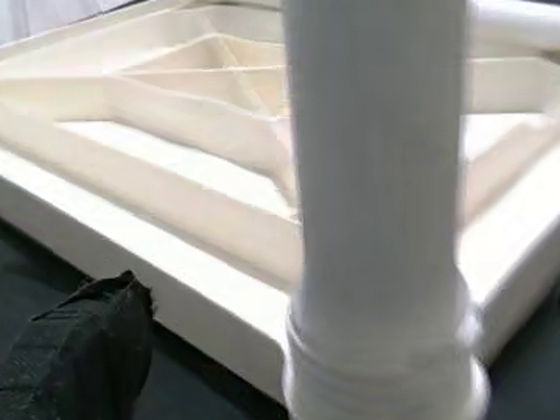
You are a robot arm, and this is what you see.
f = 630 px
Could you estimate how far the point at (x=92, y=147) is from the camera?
0.262 m.

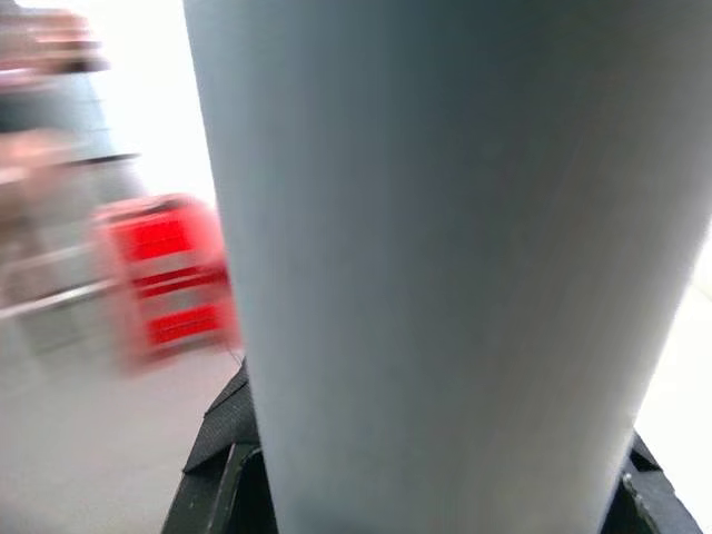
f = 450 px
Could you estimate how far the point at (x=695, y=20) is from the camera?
0.040 m.

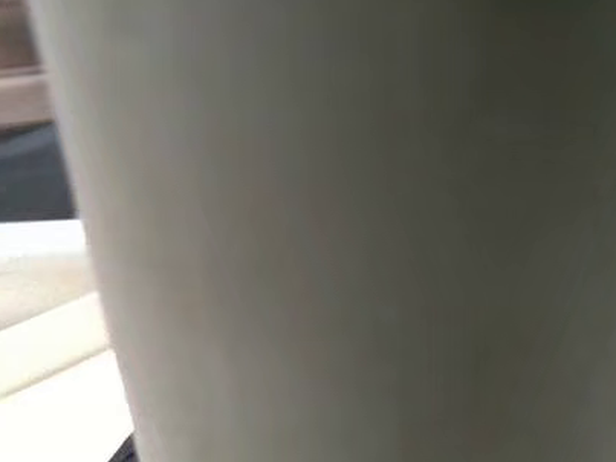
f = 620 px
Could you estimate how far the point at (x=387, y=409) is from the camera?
0.049 m.

